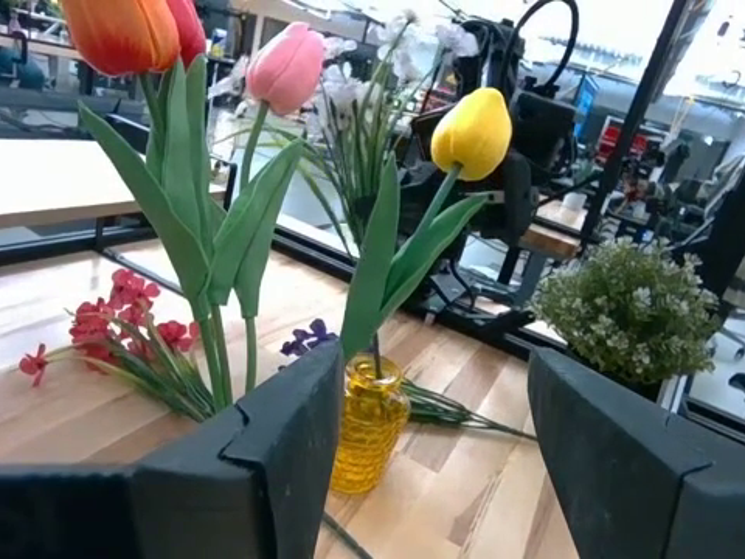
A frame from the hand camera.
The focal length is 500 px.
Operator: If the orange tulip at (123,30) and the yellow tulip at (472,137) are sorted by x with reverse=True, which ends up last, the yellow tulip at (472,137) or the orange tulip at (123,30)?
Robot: the orange tulip
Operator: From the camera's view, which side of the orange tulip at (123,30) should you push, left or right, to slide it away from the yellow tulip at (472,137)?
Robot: right
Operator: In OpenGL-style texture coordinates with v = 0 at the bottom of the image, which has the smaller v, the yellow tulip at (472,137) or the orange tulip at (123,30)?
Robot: the yellow tulip
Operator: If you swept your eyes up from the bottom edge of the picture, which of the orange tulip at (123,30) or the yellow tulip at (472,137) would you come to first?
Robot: the yellow tulip
